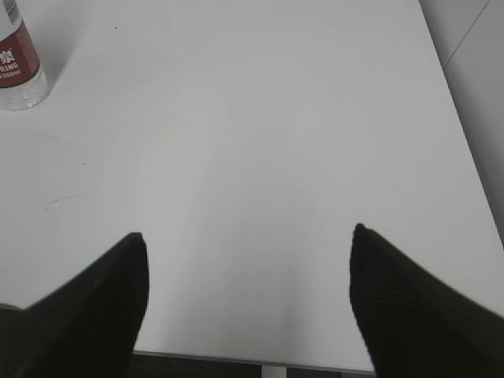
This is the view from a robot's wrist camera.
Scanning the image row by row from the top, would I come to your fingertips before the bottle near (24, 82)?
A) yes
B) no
B)
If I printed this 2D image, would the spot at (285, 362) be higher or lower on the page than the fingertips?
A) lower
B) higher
A)
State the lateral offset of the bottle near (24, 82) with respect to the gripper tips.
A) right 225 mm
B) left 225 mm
B)
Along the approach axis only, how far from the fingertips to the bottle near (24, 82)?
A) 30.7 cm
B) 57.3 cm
A)
